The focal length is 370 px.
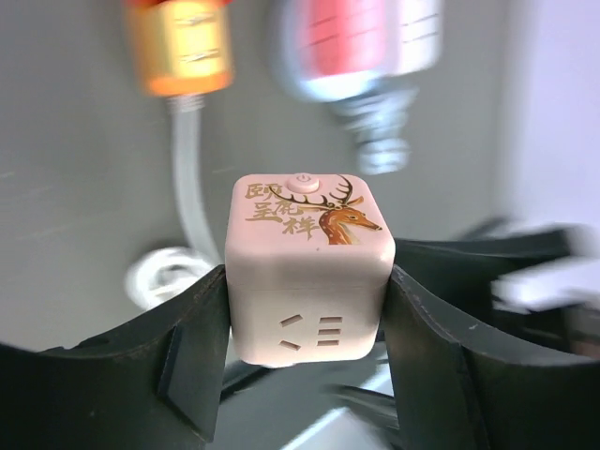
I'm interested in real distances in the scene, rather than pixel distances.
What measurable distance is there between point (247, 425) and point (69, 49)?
382mm

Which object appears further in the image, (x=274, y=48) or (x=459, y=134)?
(x=459, y=134)

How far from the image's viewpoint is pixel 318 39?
0.279 meters

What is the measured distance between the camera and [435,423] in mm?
84

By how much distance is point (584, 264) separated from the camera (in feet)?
2.072

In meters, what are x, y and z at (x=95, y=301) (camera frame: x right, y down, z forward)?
(-0.160, 0.058, 0.277)

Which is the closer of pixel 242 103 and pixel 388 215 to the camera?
pixel 242 103

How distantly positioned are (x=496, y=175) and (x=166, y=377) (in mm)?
636

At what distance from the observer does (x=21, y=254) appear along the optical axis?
0.241m

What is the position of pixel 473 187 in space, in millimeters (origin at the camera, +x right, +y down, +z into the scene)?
(263, -59, 566)

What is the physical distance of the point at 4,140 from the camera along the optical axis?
22.1 centimetres

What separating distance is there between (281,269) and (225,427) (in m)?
0.344

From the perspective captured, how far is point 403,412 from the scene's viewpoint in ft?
0.368

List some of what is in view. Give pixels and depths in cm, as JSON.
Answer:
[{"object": "pink cube", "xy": [305, 267], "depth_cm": 11.4}]

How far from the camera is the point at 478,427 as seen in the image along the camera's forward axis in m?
0.066

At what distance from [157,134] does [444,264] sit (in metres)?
0.222

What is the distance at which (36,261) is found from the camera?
0.247 m

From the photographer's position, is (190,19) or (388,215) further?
(388,215)
